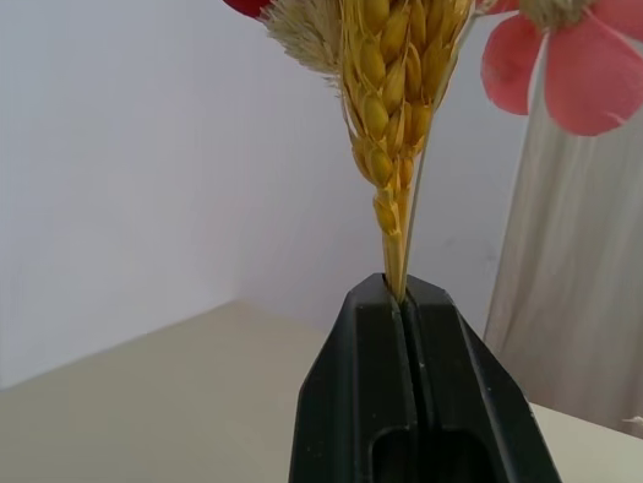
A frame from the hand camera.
Guess how far the surface at [588, 200] is from the lens. Give it in inches. Return JSON.

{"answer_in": 40.5}

Guess how far the yellow ears @ [398, 71] is from the lens. Give it in inches. Return JSON.

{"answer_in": 3.6}

Guess how far the surface at [5, 332] is from the lens. Give it in inches. Return JSON.

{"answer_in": 19.9}

Guess how far the surface at [263, 10] is from the lens. Give it in inches. Return JSON.

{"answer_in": 4.3}

